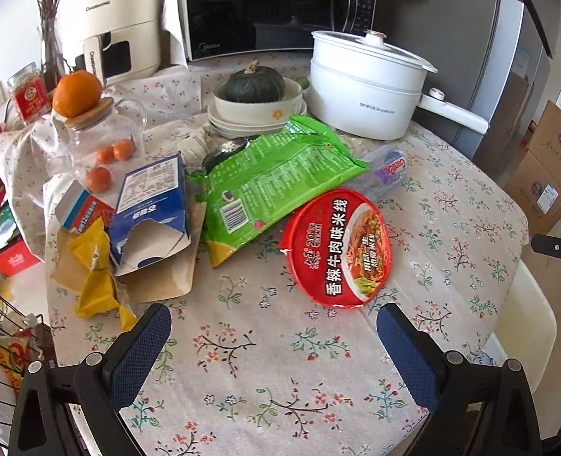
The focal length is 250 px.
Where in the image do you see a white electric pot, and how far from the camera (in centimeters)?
(364,88), 33.8 centimeters

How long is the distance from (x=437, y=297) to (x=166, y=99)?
56.6cm

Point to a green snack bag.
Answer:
(271, 176)

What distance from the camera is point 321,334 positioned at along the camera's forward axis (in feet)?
0.68

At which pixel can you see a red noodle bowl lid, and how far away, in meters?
[337,249], 0.227 meters

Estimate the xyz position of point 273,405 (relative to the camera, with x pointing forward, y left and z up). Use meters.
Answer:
(0.164, 0.005, -0.144)

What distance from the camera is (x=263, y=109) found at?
0.34 meters

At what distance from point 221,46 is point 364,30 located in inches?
14.09

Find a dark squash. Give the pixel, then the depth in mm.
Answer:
(255,88), 334 mm

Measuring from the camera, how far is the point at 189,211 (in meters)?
0.26

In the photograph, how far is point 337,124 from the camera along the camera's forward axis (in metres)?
0.41

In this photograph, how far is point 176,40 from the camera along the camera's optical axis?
375 millimetres

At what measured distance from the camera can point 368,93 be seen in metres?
0.34

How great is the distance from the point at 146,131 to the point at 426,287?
0.52 meters

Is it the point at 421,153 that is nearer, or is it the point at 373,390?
the point at 373,390

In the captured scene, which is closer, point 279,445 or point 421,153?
point 279,445

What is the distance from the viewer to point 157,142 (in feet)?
1.26

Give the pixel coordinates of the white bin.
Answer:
(533,325)

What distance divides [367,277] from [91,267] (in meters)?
0.26

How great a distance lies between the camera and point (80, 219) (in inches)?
8.84

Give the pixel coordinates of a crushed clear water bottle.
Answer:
(384, 172)

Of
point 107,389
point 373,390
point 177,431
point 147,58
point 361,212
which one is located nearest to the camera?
point 107,389

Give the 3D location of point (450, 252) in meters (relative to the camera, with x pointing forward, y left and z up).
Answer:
(0.272, -0.226, -0.031)
